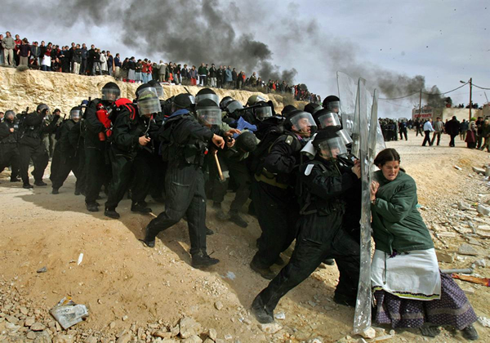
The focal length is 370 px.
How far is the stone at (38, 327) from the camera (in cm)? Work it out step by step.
Edges: (30, 326), (45, 326)
Real size ≈ 13.6 cm
Size in the image = 45 − 30 = 15 px
Distance = focal length × real size ÷ size in the image = 370 × 13.6 ÷ 15 = 335.5 cm
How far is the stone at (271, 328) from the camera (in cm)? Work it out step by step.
Edges: (260, 329), (282, 327)
Real size ≈ 20.6 cm
Size in the image = √((282 − 260)² + (329 − 327)²) = 22 px
Distance = focal length × real size ÷ size in the image = 370 × 20.6 ÷ 22 = 346.5 cm
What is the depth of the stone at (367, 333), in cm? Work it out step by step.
Edges: (359, 333), (376, 333)
Real size ≈ 14.7 cm
Size in the image = 376 − 359 = 17 px
Distance = focal length × real size ÷ size in the image = 370 × 14.7 ÷ 17 = 319.9 cm
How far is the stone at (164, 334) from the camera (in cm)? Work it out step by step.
Edges: (155, 333), (171, 336)
Real size ≈ 15.2 cm
Size in the image = √((171 − 155)² + (336 − 333)²) = 16 px
Distance = focal length × real size ÷ size in the image = 370 × 15.2 ÷ 16 = 351.5 cm
